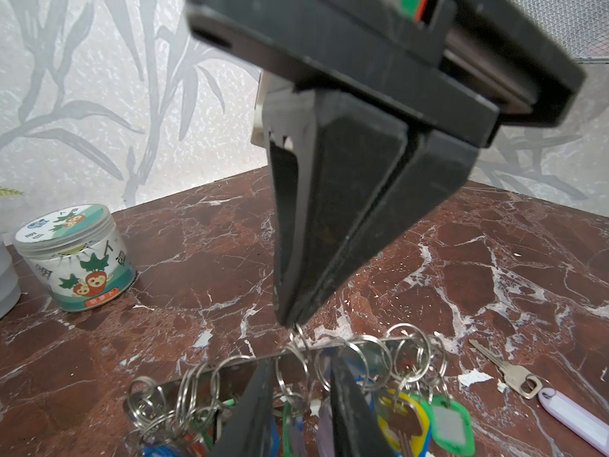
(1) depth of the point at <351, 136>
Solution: About 5.2 centimetres.
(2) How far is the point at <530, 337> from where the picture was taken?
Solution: About 24.2 centimetres.
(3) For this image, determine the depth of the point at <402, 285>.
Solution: About 30.2 centimetres.
